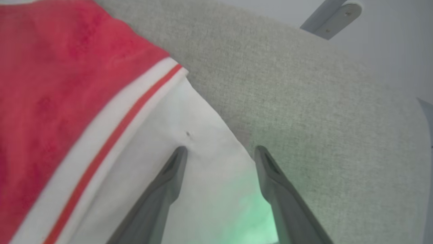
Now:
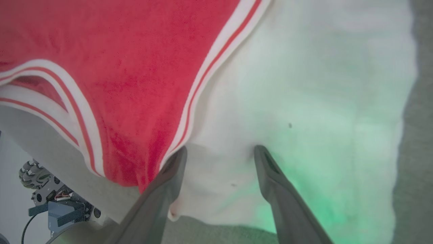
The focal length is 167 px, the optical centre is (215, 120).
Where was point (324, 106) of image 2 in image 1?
out of view
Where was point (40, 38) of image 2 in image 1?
out of view
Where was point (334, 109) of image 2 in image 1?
out of view
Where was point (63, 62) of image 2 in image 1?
out of view
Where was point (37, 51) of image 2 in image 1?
out of view
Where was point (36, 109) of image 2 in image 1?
out of view
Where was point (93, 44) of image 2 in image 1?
out of view
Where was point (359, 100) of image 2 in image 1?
out of view
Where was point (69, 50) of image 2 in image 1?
out of view
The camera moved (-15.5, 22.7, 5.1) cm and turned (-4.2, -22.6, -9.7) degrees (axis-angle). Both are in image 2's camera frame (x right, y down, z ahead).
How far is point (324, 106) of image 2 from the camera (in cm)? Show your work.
Same point in image 1: out of view, so can't triangulate
Depth by eye ≈ 9.6 cm
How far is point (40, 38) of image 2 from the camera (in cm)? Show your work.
Same point in image 1: out of view, so can't triangulate
Depth by eye ≈ 13.5 cm
